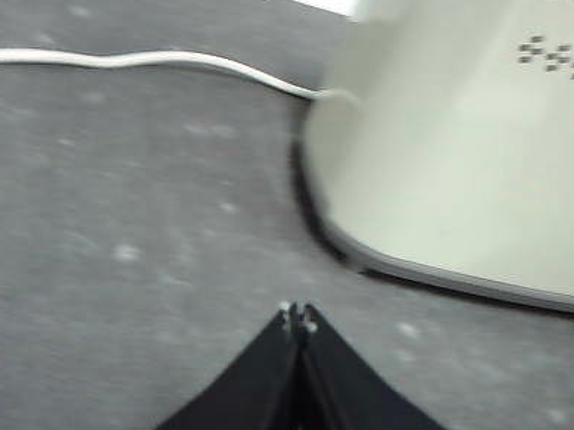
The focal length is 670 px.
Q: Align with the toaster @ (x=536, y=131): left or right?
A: right
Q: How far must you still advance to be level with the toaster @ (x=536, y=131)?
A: 0.183 m
